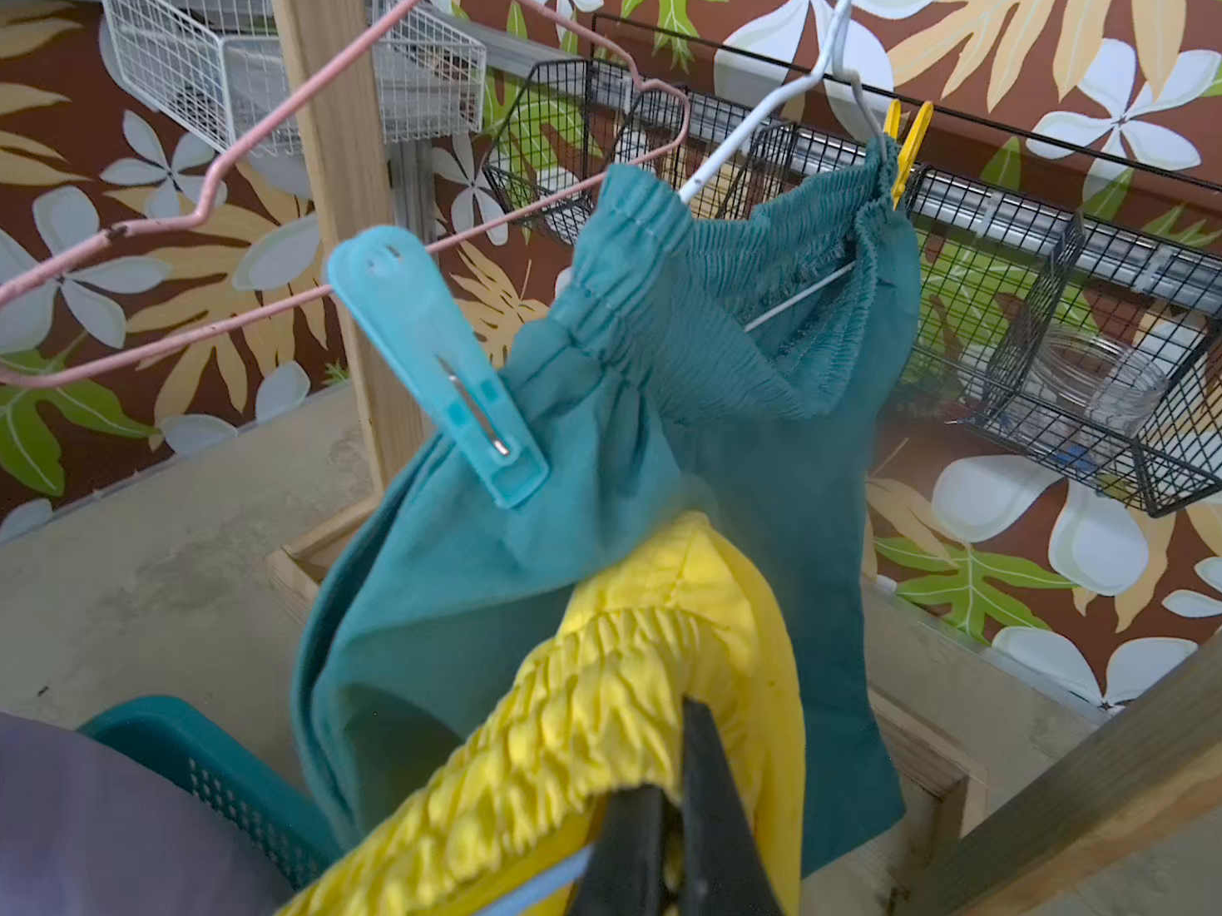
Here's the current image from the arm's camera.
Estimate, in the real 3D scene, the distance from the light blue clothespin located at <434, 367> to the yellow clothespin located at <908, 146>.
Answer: 12.1 inches
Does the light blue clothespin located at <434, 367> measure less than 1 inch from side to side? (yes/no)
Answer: Yes
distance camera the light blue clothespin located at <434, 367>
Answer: 4.0 inches
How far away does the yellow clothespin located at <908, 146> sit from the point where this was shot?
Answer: 12.4 inches
